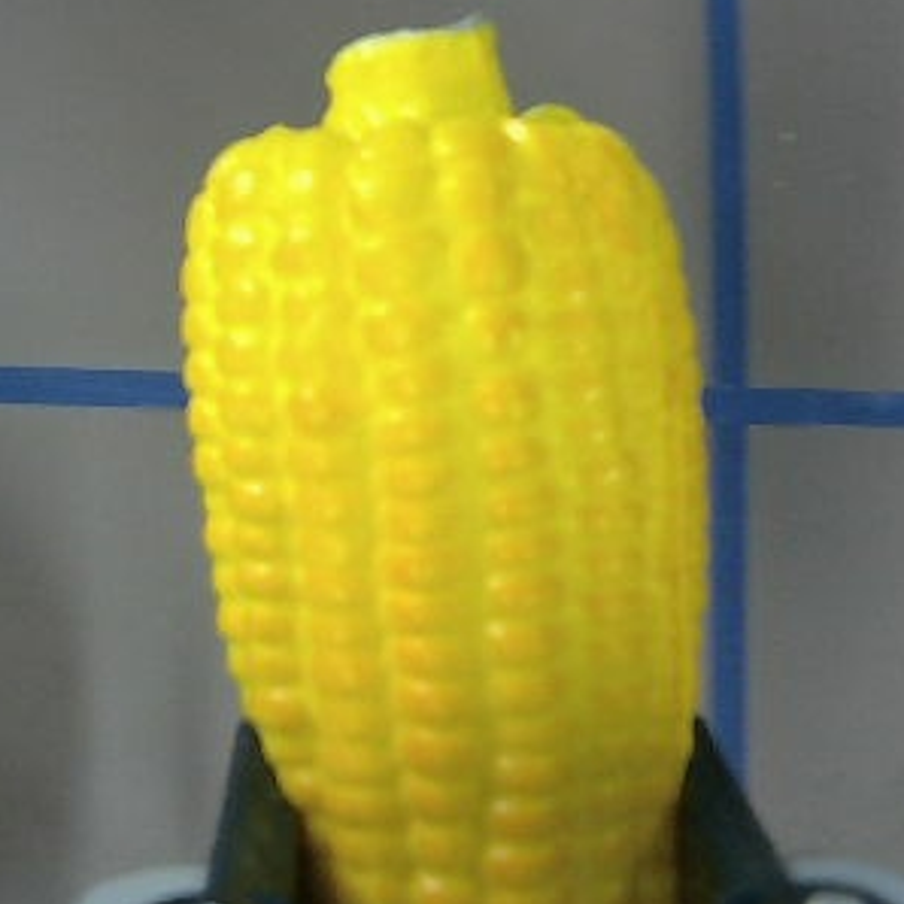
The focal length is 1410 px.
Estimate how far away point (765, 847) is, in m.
0.13
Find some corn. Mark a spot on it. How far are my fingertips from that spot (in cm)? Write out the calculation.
Where the fingertips would meet: pixel (472, 803), depth: about 16.0 cm
Corn: pixel (444, 359), depth: about 12.4 cm
Forward = object depth - fingertip depth = 12.4 - 16.0 = -3.6 cm
Right of the fingertips: about -0.5 cm
Down from the fingertips: about -5.2 cm
Total distance = sqrt(forward^2 + right^2 + down^2) = sqrt((-3.6)^2 + (-0.5)^2 + (-5.2)^2) = 6.3 cm
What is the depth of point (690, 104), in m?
0.39
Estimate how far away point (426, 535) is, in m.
0.12
